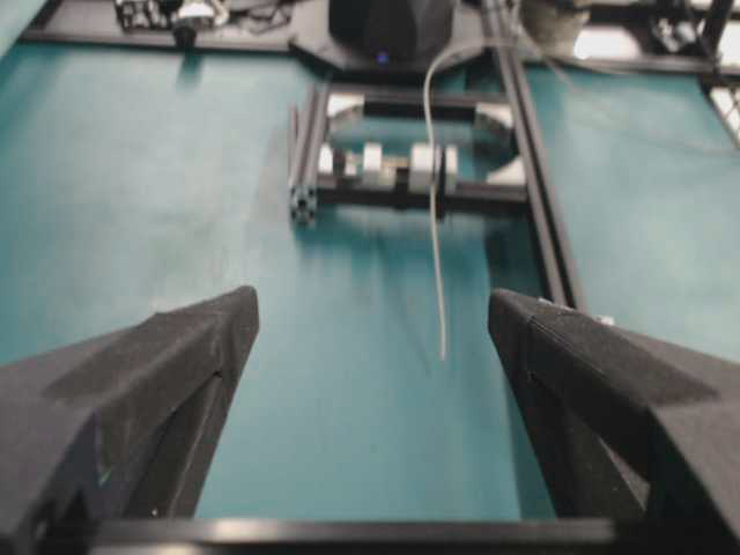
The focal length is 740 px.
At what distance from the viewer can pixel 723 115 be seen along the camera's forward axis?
2.239ft

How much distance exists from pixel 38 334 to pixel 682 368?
1.344 ft

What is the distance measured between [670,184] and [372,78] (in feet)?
0.903

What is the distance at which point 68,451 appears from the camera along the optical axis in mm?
85

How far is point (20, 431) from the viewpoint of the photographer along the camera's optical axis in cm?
9.0

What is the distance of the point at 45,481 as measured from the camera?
79mm

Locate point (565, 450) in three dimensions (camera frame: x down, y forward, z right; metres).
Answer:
(0.032, 0.131, 0.037)

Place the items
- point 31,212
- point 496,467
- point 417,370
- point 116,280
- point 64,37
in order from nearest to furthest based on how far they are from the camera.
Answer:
1. point 496,467
2. point 417,370
3. point 116,280
4. point 31,212
5. point 64,37

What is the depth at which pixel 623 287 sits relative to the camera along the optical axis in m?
0.497

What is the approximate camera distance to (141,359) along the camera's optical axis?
0.379 ft

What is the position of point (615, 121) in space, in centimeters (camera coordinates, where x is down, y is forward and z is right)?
(-13.7, 66.5, 23.4)

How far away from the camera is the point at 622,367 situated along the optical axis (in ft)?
0.349

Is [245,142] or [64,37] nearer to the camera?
[245,142]

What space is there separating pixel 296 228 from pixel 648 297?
0.804 feet

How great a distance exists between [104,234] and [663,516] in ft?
1.567

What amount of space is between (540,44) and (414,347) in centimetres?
43.6

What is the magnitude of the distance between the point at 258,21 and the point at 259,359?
18.43 inches

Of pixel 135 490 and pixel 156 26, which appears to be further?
pixel 156 26

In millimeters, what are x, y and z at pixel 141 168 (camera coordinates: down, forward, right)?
(-82, 576, -169)

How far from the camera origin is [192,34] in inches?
28.14

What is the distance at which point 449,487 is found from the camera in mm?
373

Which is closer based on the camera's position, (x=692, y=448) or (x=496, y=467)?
(x=692, y=448)

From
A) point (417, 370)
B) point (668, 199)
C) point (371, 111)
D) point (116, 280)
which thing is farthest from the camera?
point (371, 111)
